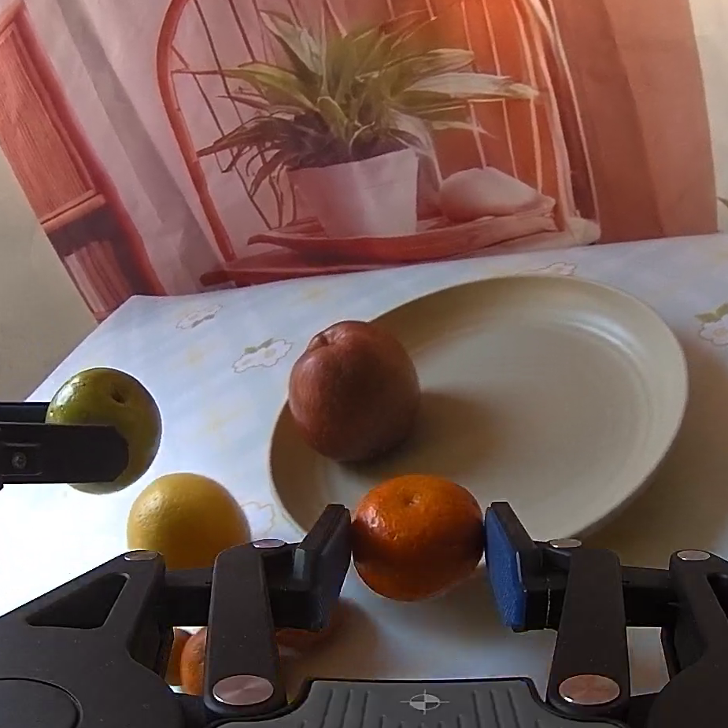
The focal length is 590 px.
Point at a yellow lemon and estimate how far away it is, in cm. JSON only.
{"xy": [184, 517], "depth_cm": 22.1}
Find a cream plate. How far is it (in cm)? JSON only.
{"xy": [556, 386], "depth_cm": 28.2}
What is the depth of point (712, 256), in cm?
34.3
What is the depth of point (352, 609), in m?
0.222
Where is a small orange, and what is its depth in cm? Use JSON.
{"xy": [415, 527], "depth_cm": 13.6}
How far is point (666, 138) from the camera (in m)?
0.433
